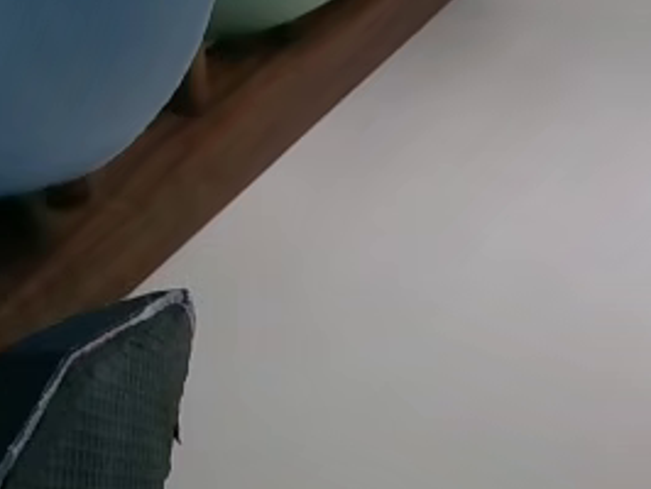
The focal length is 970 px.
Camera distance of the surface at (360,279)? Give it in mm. about 199 mm
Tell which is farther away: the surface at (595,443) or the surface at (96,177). the surface at (96,177)
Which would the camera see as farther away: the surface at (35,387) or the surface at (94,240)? the surface at (94,240)
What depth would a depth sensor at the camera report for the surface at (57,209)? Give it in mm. about 184 mm
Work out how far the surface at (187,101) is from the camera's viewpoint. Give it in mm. about 207 mm
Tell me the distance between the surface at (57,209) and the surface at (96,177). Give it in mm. about 12 mm
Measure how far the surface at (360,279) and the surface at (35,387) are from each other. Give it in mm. about 128 mm
